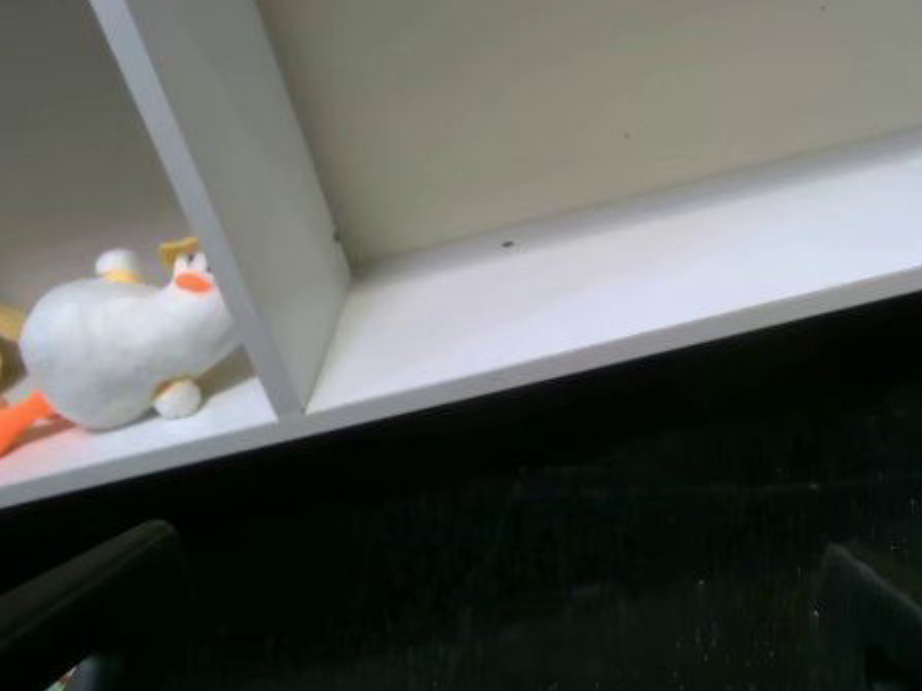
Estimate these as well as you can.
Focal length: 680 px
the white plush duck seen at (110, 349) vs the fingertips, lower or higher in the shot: higher
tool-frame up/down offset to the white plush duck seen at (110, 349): down 8 centimetres
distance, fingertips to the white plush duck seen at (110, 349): 29 centimetres
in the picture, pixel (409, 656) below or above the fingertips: below
